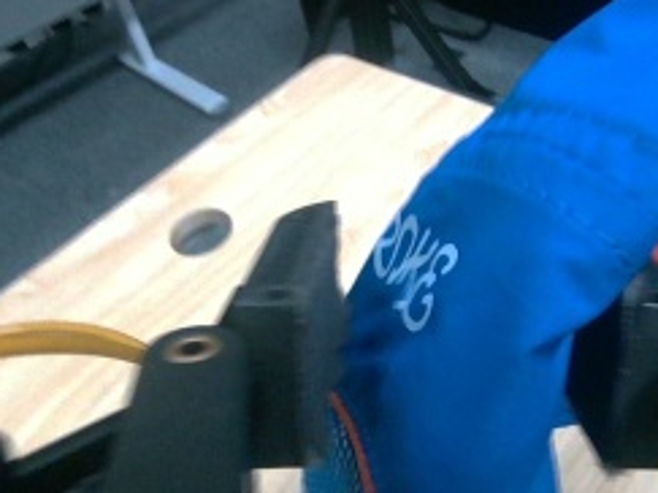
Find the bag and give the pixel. column 518, row 302
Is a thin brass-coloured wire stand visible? No
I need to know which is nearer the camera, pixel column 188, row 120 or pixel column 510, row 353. pixel column 510, row 353
